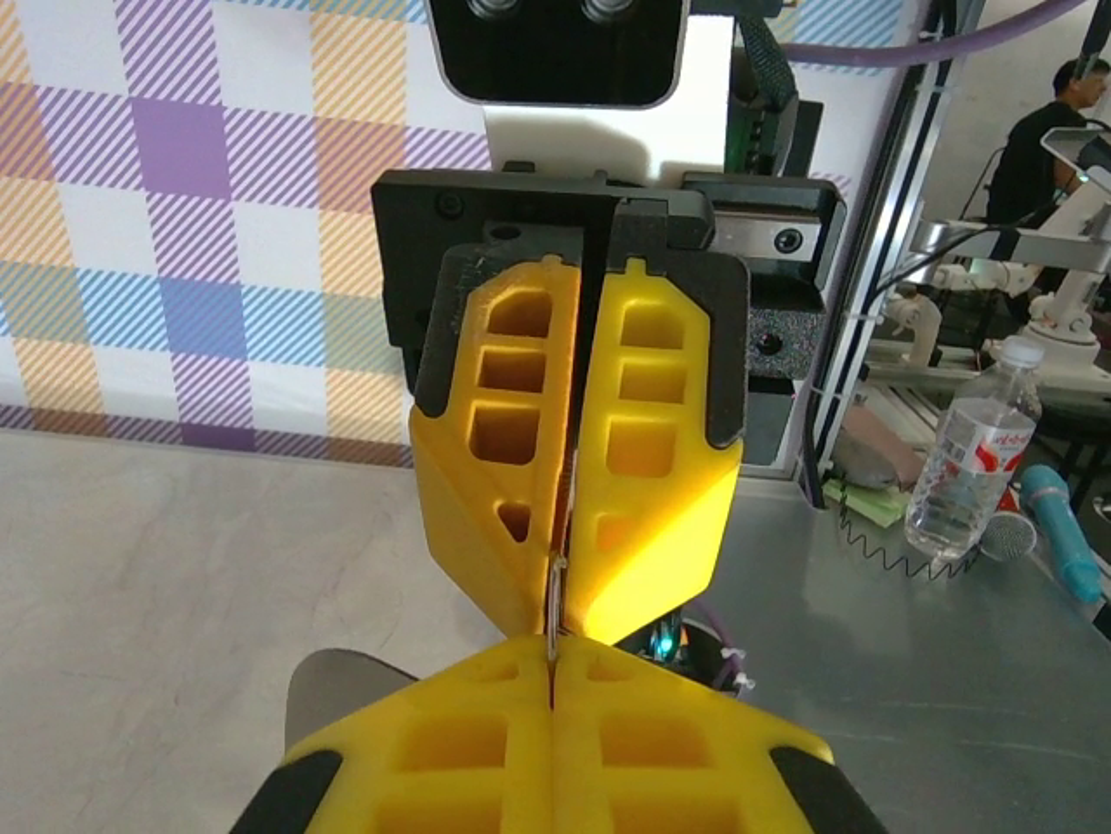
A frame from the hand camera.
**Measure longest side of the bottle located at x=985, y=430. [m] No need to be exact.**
Around 0.23 m

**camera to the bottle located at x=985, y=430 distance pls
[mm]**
Around 621 mm

